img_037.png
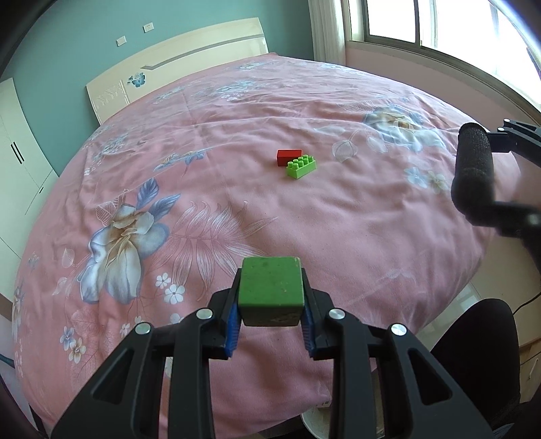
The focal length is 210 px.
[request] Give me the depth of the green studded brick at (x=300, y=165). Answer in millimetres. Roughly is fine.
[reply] 292 millimeters
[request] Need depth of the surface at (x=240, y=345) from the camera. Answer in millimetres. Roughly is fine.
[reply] 161 millimeters
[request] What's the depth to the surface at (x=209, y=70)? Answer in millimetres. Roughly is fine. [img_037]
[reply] 1332 millimeters
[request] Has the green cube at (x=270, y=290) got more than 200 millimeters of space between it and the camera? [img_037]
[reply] no
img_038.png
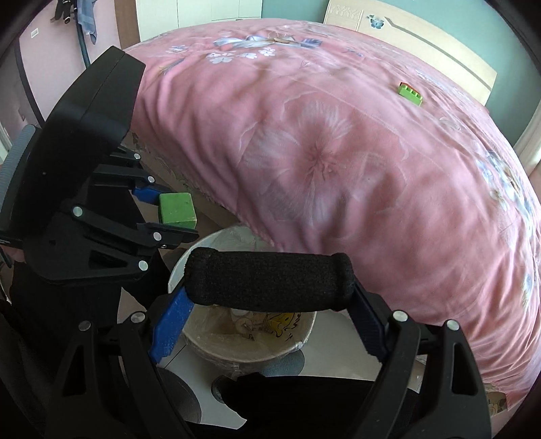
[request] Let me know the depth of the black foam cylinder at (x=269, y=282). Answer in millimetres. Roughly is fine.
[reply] 92 millimeters
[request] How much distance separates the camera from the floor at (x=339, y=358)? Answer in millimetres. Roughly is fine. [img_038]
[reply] 518 millimeters
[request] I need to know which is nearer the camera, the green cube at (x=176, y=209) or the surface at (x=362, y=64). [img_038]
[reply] the green cube at (x=176, y=209)
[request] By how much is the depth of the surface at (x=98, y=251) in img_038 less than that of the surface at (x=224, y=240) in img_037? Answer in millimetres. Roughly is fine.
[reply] 152 millimeters
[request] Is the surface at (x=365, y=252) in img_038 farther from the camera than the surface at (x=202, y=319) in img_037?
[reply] yes
